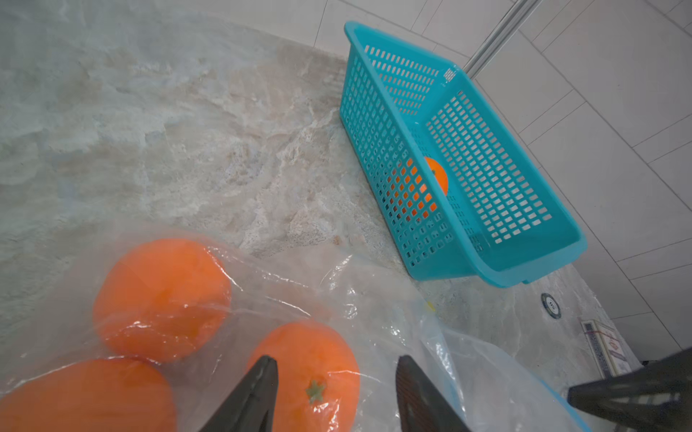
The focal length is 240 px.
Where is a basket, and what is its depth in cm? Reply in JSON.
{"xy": [501, 231], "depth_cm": 40.8}
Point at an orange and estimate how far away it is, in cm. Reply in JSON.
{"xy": [162, 303], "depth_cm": 15.0}
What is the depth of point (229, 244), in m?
0.224
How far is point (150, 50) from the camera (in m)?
0.294
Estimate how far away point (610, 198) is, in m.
0.491
